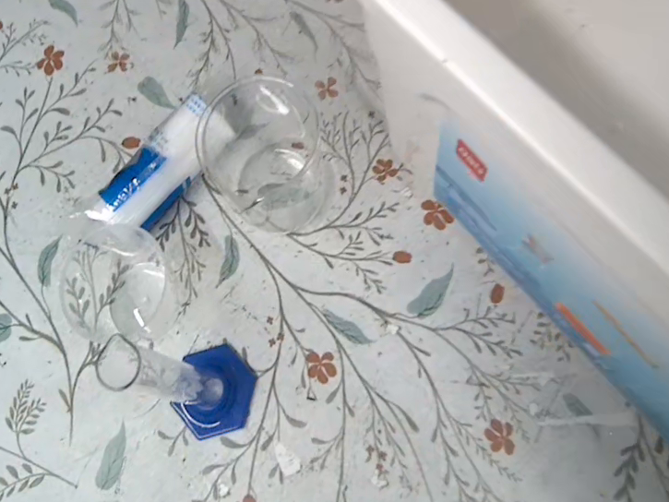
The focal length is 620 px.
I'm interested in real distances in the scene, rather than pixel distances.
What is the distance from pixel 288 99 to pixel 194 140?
64 mm

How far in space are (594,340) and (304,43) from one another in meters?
0.22

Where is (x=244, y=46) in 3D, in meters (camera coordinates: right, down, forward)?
(-0.056, -0.118, 0.366)

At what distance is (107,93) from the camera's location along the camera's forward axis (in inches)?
14.33

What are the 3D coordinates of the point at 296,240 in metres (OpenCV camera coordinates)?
(-0.022, -0.007, 0.334)

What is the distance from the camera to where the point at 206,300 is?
33.0cm

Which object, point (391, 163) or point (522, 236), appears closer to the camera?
point (522, 236)

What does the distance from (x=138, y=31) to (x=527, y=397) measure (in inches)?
11.62

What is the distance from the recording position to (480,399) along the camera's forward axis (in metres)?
0.31

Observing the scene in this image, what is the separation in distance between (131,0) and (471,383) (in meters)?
0.29

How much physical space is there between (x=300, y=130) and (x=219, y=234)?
72 millimetres

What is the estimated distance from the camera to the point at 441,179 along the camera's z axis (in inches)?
11.23

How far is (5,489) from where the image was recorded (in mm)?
312

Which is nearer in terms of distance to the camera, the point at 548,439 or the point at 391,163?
the point at 548,439

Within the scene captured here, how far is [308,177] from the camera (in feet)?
1.12

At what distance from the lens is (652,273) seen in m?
0.16

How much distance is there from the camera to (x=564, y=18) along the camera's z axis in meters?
0.35

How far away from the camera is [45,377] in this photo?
12.76 inches

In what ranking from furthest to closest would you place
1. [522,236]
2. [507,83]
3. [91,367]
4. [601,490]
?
[91,367] → [601,490] → [522,236] → [507,83]

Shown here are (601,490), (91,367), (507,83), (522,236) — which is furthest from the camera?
(91,367)

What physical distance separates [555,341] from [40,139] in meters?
0.30

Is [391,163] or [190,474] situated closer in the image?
[190,474]

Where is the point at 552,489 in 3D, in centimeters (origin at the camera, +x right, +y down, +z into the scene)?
(9.5, 9.8, 29.9)
